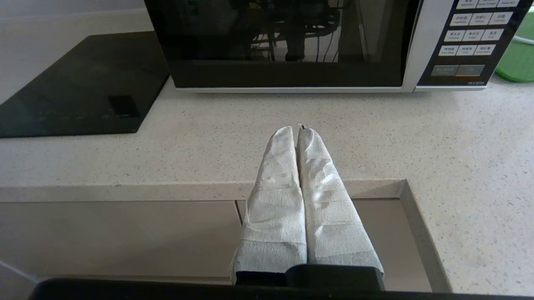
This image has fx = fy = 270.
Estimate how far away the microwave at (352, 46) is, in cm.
39.3
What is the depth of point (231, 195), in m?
0.379
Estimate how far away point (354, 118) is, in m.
0.426
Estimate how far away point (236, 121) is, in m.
0.445
